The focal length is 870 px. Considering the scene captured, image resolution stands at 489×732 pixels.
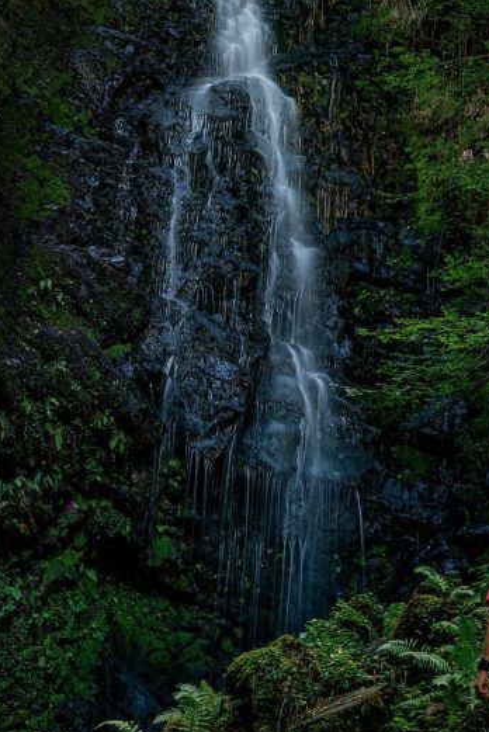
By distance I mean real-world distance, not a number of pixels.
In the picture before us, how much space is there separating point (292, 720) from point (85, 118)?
910 cm

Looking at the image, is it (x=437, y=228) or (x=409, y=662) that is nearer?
(x=409, y=662)

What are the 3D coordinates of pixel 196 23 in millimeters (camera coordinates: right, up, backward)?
(-836, 6044, -15340)

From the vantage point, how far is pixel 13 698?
862cm

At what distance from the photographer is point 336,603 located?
10.6 meters

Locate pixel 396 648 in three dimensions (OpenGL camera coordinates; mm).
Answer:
(1353, -2486, -7691)

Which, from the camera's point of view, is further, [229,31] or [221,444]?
[229,31]

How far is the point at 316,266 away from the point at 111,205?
10.3 ft

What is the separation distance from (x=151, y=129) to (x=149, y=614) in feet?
23.6

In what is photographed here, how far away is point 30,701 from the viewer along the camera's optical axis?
8.70 meters

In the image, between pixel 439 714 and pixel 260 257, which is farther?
pixel 260 257

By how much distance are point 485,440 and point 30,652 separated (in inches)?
242

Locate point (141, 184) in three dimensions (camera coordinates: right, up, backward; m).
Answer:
(-1.47, 2.63, -12.75)

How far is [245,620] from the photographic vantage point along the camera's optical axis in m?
10.5

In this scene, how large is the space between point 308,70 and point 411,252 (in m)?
4.20

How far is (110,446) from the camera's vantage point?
1028 cm

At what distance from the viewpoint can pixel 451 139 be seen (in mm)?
13259

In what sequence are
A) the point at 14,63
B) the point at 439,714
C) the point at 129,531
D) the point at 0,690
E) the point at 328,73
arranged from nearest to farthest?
the point at 439,714, the point at 0,690, the point at 129,531, the point at 14,63, the point at 328,73

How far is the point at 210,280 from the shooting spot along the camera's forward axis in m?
12.4

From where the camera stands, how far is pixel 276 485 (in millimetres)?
11215

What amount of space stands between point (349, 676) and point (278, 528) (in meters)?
3.15

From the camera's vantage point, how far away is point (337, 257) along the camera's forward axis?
1338 centimetres

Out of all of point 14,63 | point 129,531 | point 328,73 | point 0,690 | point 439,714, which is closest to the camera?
point 439,714
